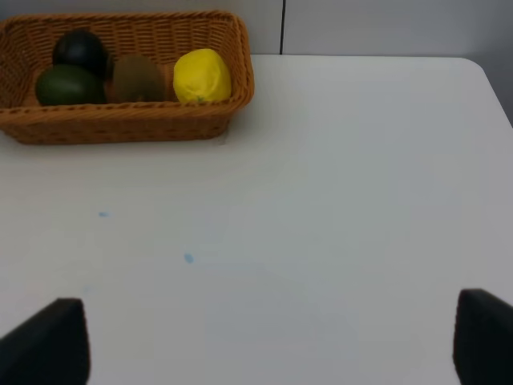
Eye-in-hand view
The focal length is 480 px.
Straight-line range from the fingertips to the dark fruit located at (62, 84): 16.5 inches.
Straight-line range from the fingertips to the lemon: 14.7 inches.
